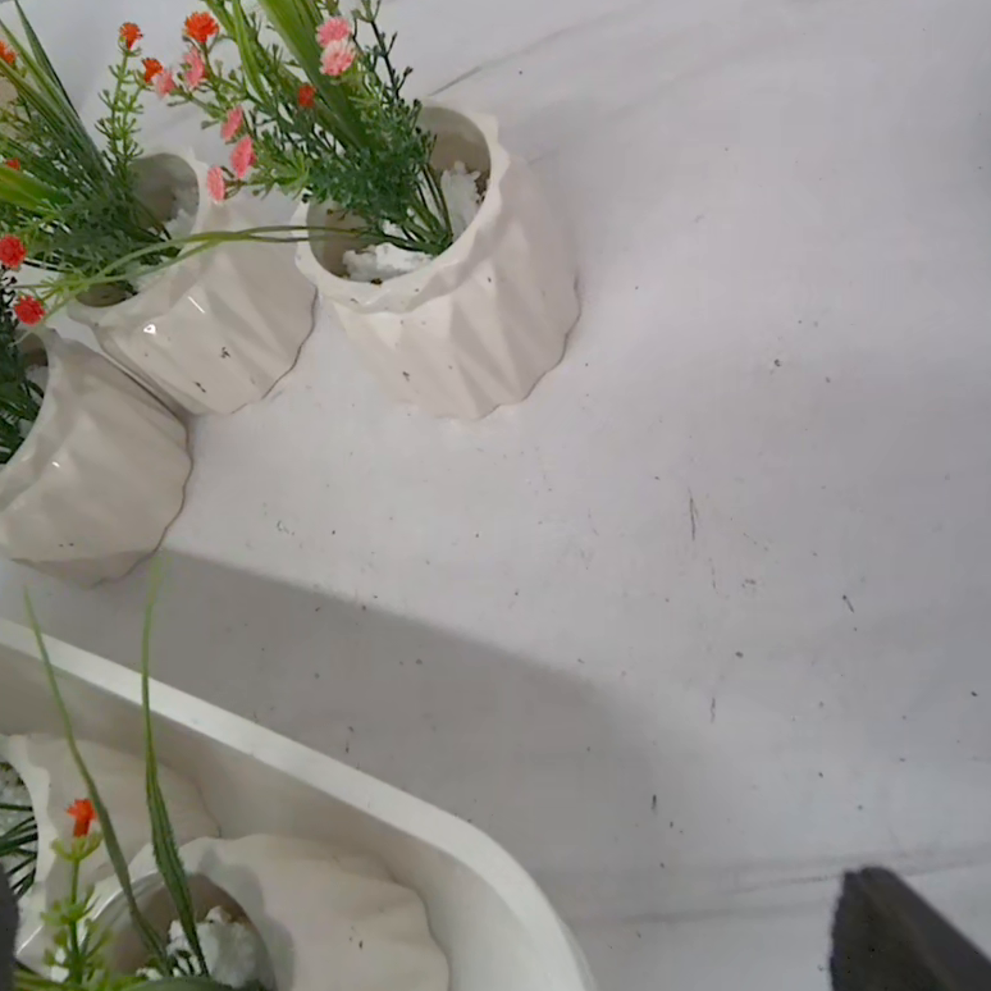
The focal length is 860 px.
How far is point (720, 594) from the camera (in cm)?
27.4
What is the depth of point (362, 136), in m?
0.274
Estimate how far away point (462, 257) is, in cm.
28.0
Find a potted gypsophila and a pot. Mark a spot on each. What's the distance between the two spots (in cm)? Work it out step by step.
Potted gypsophila: at (432, 255), depth ≈ 29.8 cm
Pot: at (457, 336), depth ≈ 29.9 cm
Difference across the image ≈ 2.7 cm
Depth difference = 29.9 − 29.8 = 0.1 cm
Distance = √(difference across the image² + depth difference²) = √(2.7² + 0.1²) = 2.7 cm
